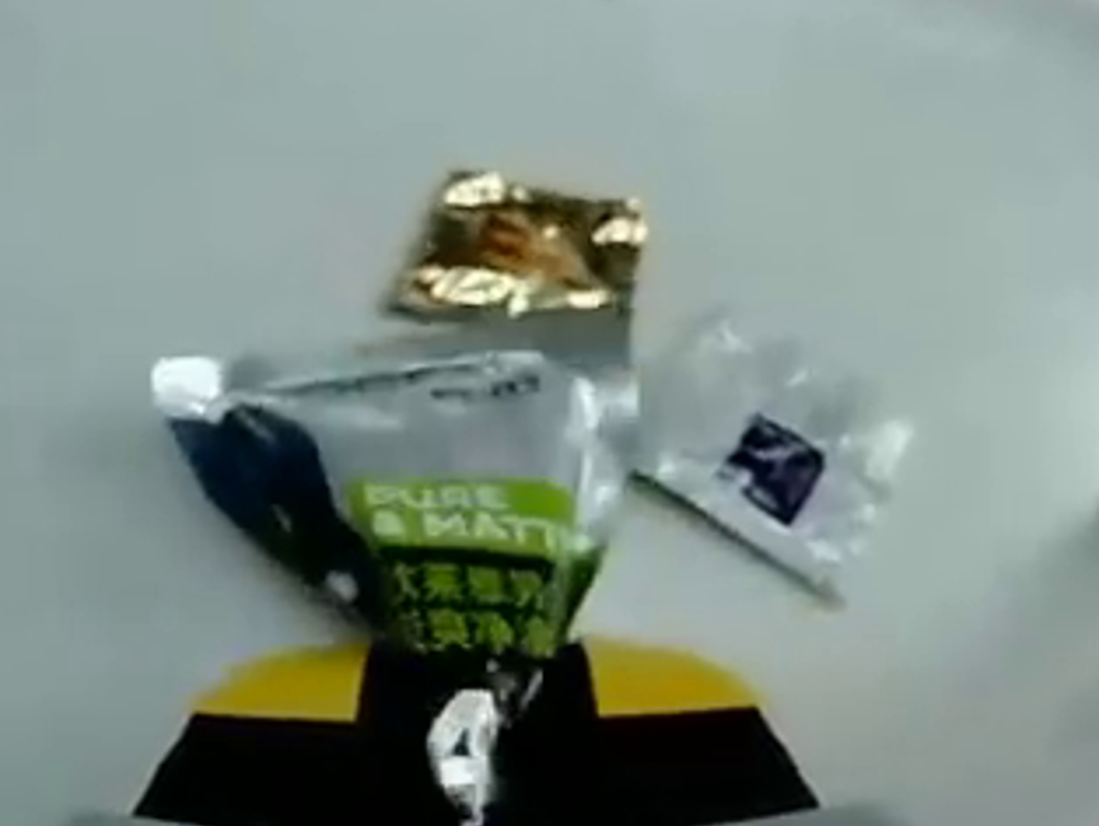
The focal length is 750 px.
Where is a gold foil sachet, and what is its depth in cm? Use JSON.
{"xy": [509, 246], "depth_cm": 21.1}
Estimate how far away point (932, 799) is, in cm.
10.2
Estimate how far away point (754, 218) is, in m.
0.22
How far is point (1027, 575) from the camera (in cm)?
13.3
